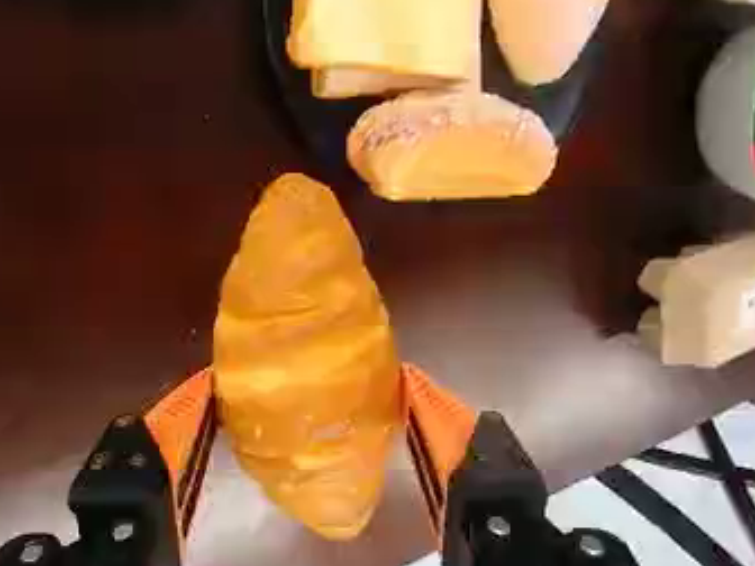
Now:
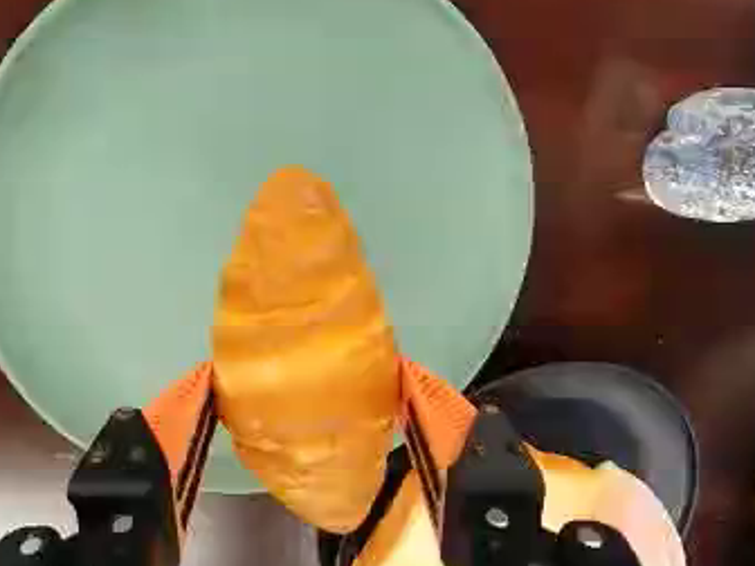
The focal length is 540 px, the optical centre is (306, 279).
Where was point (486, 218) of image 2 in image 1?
out of view
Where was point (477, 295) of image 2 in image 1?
out of view
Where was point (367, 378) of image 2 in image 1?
moved
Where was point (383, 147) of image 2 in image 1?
out of view
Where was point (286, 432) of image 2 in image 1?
moved
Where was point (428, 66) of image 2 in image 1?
out of view
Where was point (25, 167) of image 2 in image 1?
out of view
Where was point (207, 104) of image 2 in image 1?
out of view
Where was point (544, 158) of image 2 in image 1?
out of view
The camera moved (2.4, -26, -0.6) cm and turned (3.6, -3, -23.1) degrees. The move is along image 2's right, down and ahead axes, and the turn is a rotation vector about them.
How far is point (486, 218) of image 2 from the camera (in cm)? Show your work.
In image 1: out of view, so can't triangulate
Depth ≈ 26.1 cm
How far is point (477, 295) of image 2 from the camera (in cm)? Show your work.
In image 1: out of view, so can't triangulate
Depth ≈ 27.3 cm
